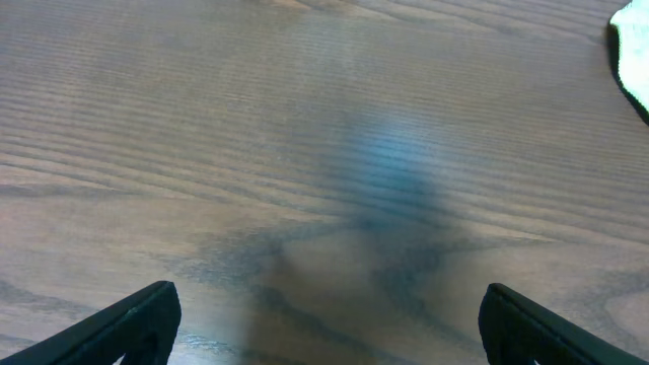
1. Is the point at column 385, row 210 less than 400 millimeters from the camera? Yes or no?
Yes.
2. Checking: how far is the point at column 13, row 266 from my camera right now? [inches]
Around 7 inches.
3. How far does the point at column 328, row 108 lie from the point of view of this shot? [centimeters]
Around 23 centimeters.
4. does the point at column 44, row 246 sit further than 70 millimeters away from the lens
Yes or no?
Yes.
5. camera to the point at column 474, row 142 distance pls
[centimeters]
Around 23 centimeters.
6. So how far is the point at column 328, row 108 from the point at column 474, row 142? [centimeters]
Around 10 centimeters.
